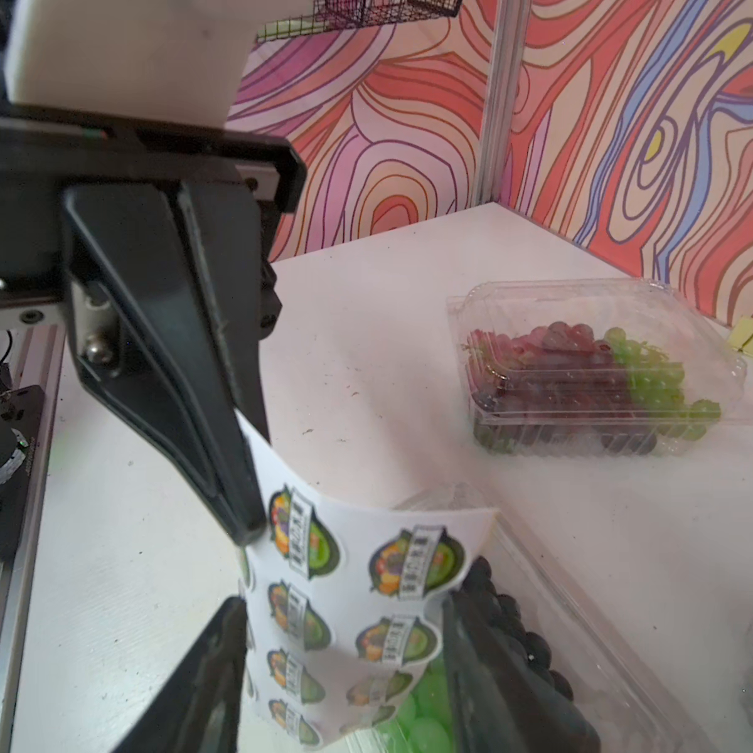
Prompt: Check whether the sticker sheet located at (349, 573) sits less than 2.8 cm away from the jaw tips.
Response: yep

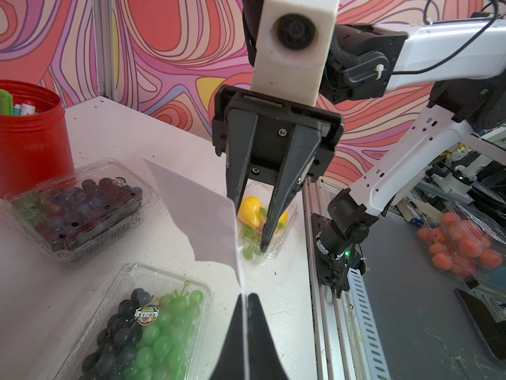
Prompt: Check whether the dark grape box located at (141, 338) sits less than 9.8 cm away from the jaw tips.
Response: nope

